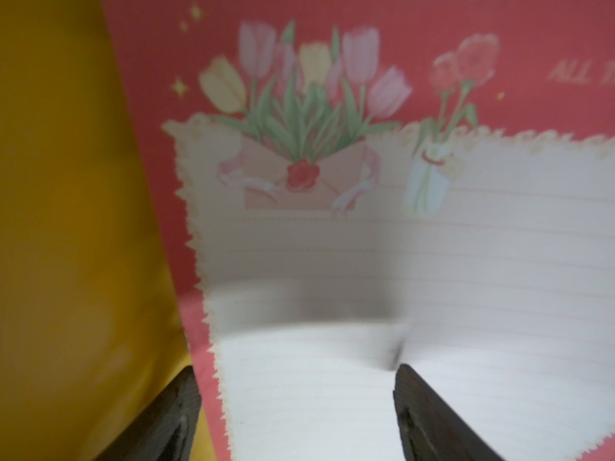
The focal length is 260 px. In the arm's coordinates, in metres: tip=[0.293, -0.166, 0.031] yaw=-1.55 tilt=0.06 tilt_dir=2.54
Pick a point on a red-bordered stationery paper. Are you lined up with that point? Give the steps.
Red-bordered stationery paper: pixel (506, 259)
Spot straight below the gripper: (296, 367)
Error right in the picture ≈ 0.058 m
Error up in the picture ≈ 0.049 m
Picture right, in the arm's axes = (cos(yaw), sin(yaw)) = (cos(-1.55), sin(-1.55)) = (0.021, -1.000)
Picture up, in the arm's axes = (-sin(yaw), cos(yaw)) = (1.000, 0.021)
Move = error right · picture right + error up · picture up = 0.058 · (0.021, -1.000) + 0.049 · (1.000, 0.021) = (0.050, -0.057) m
Target = tip + move = (0.293, -0.166) + (0.050, -0.057) = (0.343, -0.223) m
Distance to move = √(0.050² + (-0.057)²) = 0.076 m
Lined up (within 0.02 m)? 0.076 ≥ 0.02, so no
